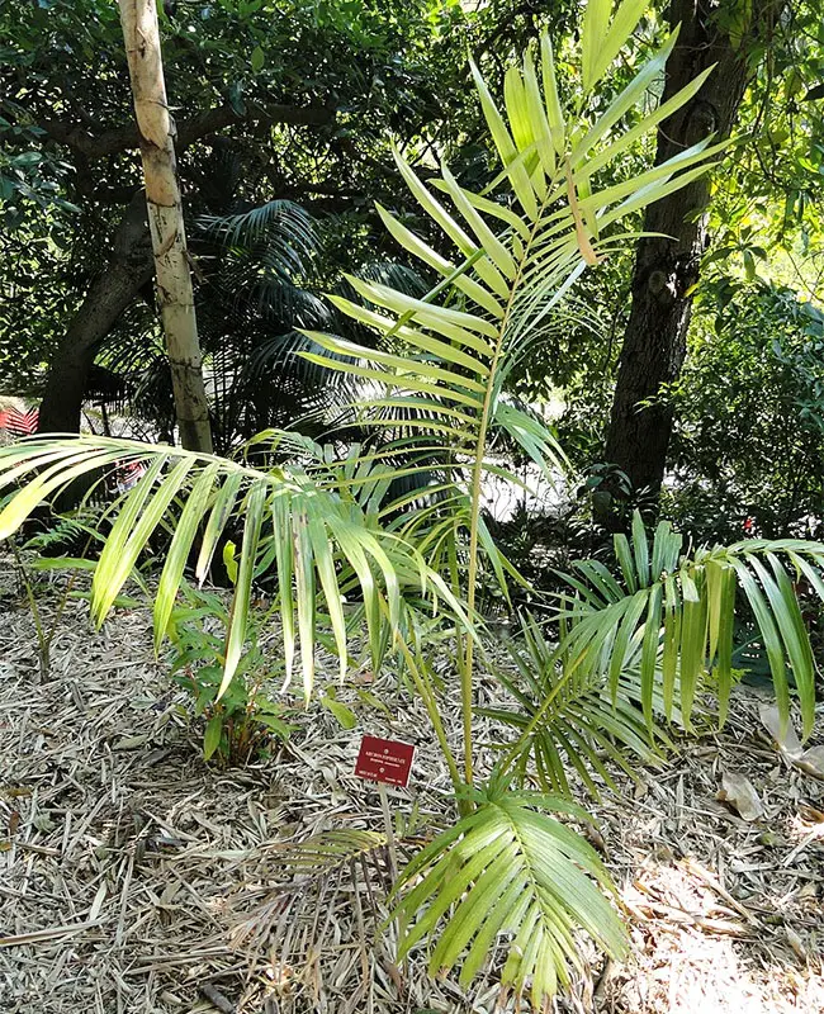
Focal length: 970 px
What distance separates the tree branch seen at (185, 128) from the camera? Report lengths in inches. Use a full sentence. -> The depth of the tree branch seen at (185, 128) is 173 in.
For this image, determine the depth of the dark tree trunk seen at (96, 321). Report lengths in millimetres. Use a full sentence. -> In camera coordinates, the dark tree trunk seen at (96, 321) has a depth of 4480 mm.
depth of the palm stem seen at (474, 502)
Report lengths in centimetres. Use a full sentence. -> The palm stem seen at (474, 502) has a depth from the camera of 214 cm.
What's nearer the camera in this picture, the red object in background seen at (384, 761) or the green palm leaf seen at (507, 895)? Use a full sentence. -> The nearer to the camera, of the red object in background seen at (384, 761) and the green palm leaf seen at (507, 895), is the green palm leaf.
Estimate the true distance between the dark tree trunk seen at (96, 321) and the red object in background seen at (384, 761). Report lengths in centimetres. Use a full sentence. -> The Euclidean distance from the dark tree trunk seen at (96, 321) to the red object in background seen at (384, 761) measures 306 cm.
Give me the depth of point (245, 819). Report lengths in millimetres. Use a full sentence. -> The distance between the lens and point (245, 819) is 2619 mm.
